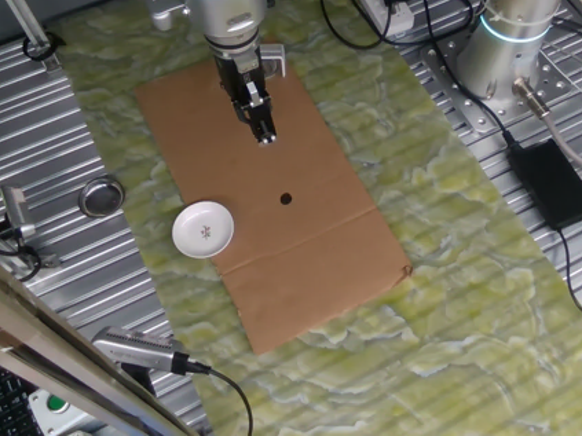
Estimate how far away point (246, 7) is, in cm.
72.6
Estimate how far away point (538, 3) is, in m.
1.014
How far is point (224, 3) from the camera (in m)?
0.707
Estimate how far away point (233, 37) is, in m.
0.758
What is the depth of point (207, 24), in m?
0.741
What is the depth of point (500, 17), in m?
1.066
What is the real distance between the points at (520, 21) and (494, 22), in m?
0.050
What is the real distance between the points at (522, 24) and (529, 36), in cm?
3.6
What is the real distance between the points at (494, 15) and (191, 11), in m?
0.551
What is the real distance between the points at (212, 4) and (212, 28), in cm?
3.6
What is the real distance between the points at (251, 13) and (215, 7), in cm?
4.4
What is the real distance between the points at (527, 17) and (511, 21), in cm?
2.9
